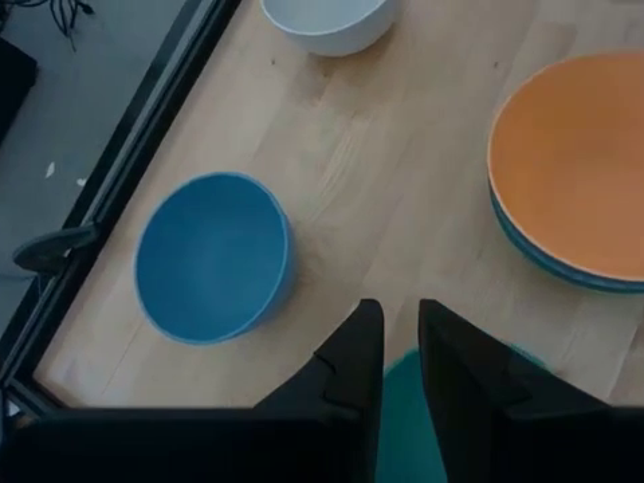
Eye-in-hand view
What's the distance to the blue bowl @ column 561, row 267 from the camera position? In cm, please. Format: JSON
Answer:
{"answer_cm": 25.8}
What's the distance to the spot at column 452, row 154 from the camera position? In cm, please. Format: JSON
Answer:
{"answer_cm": 39.6}
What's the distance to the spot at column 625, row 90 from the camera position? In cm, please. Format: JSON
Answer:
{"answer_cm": 29.0}
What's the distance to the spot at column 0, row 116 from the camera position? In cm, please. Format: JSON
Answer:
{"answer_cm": 186.8}
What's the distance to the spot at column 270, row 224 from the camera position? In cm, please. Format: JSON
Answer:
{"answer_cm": 41.7}
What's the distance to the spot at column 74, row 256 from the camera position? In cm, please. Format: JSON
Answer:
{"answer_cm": 50.9}
